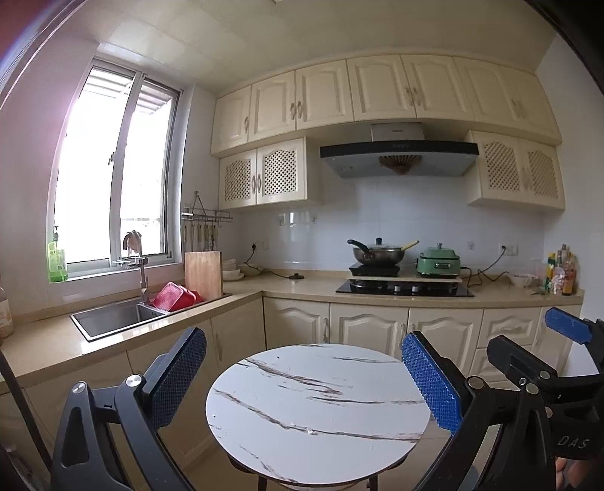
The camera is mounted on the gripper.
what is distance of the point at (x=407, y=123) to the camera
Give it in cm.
110.2
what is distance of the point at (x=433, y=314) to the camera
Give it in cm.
103.8
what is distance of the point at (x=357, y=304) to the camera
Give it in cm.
119.5
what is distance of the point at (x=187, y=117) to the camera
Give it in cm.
139.1
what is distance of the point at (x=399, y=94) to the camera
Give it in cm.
104.8
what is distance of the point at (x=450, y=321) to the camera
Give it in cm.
100.3
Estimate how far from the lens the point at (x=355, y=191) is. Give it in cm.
169.0
